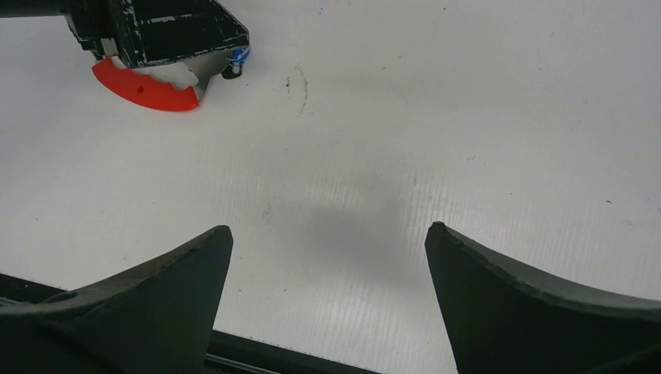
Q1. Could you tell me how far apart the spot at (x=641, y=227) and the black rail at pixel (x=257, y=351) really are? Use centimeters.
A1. around 34.0 cm

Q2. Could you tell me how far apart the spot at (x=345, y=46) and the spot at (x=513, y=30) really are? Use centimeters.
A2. around 14.3 cm

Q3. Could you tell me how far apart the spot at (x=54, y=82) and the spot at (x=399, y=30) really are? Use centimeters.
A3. around 33.9 cm

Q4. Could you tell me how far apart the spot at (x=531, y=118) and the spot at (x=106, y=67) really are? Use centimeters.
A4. around 38.5 cm

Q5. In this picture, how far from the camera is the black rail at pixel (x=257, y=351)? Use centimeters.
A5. around 30.3 cm

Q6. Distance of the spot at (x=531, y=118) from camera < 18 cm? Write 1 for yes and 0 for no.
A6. 0

